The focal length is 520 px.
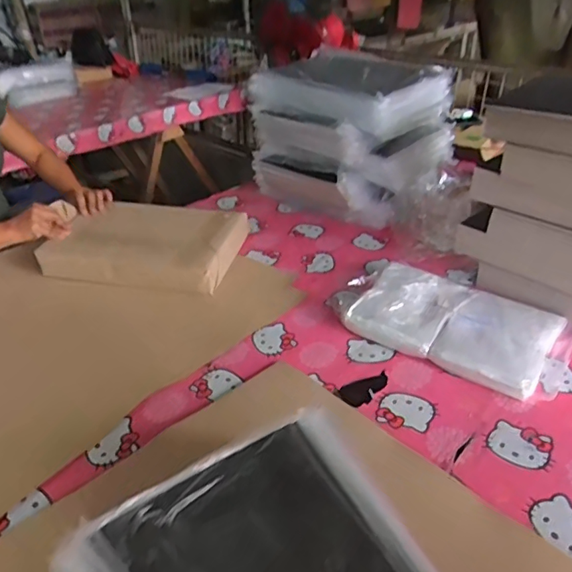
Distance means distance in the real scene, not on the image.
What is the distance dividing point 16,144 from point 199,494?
1.179 meters

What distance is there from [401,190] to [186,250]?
51.9 centimetres

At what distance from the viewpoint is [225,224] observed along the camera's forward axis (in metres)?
1.158

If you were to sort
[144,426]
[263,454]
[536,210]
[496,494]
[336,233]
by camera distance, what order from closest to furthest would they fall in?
[263,454] → [496,494] → [144,426] → [536,210] → [336,233]

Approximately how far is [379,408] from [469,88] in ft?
4.408

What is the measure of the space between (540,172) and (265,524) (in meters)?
0.721

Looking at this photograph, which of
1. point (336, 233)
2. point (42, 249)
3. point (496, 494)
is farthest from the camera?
point (336, 233)

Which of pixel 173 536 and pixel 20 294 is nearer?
pixel 173 536

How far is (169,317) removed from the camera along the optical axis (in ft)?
3.365

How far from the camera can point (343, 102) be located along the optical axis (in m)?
1.137

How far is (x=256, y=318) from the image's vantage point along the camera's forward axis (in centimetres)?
101.4

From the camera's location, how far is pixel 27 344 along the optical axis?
0.988 metres

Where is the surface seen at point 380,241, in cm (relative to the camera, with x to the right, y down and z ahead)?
(22.4, -10.6, 124.2)

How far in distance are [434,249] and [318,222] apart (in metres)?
0.297

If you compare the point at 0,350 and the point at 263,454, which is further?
the point at 0,350

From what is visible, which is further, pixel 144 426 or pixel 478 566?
pixel 144 426

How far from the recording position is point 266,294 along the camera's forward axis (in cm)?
105.5

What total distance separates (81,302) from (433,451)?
73.6cm

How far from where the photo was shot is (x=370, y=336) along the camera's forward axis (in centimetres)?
92.8

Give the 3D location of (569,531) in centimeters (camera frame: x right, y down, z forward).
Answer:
(33.9, 29.3, 62.5)

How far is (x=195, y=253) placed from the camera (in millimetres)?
1084

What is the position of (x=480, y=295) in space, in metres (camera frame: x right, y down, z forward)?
(0.368, 0.018, 0.989)

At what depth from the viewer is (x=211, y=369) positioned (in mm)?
885
